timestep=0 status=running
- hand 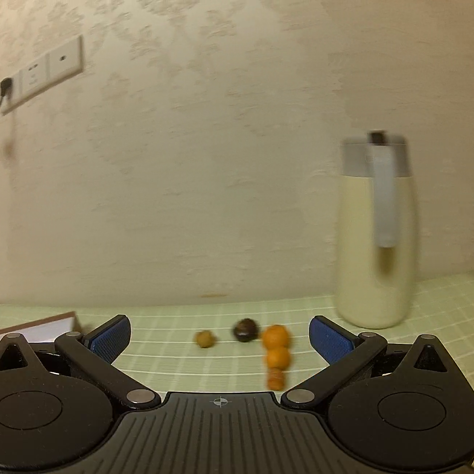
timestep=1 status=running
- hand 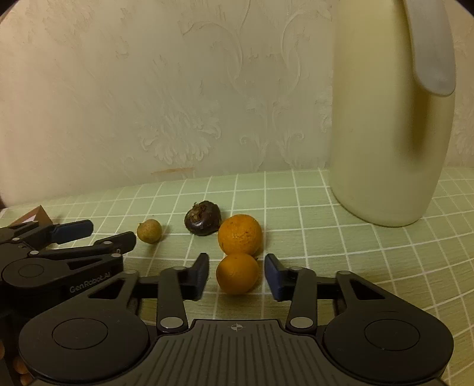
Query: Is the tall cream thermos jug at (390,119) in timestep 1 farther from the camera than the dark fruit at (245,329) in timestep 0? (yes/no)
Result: no
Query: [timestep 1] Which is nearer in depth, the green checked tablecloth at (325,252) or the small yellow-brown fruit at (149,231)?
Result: the green checked tablecloth
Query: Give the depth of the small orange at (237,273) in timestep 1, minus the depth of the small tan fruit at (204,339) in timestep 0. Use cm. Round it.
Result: -21 cm
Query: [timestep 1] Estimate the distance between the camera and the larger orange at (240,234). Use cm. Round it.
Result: about 18 cm
